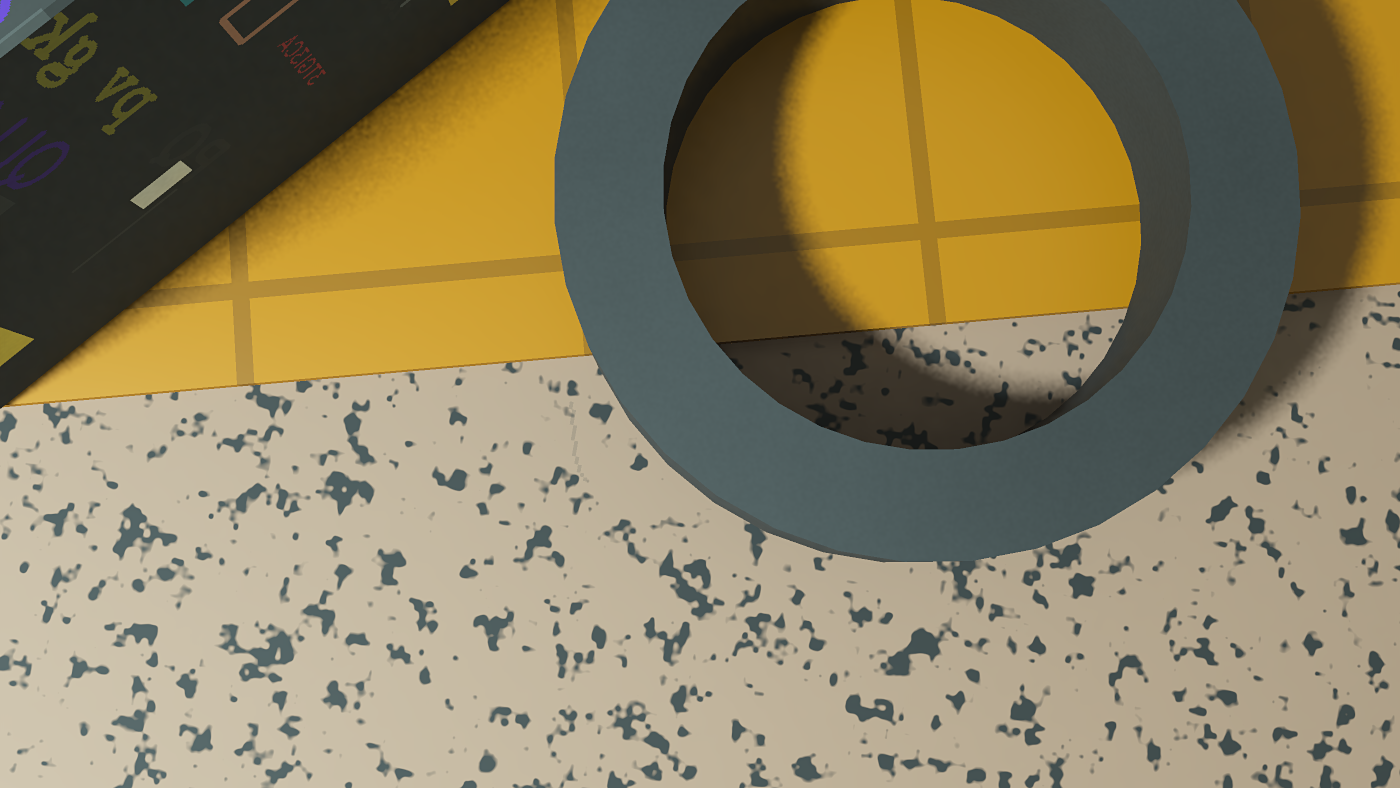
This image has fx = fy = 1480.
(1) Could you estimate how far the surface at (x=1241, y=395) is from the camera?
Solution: Maybe 0.210 m.
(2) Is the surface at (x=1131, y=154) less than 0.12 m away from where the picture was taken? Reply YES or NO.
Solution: NO
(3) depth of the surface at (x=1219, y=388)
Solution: Depth: 0.210 m.
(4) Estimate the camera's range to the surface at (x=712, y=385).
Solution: 0.209 m.
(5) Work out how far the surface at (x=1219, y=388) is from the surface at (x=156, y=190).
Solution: My estimate is 0.152 m.
